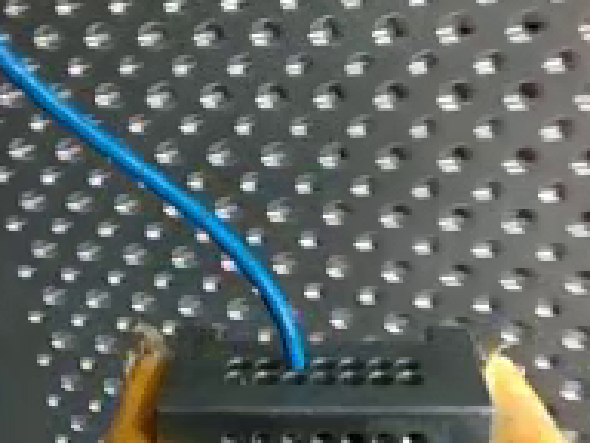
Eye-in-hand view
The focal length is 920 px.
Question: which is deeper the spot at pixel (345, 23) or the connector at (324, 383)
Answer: The spot at pixel (345, 23).

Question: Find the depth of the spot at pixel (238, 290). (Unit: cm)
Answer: 33.7 centimeters.

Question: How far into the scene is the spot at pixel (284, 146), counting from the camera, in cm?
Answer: 31.0 centimeters.

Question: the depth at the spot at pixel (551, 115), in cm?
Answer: 27.6 centimeters.

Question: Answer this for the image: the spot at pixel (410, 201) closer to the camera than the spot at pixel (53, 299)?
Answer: Yes.

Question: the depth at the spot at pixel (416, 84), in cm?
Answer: 28.6 centimeters.

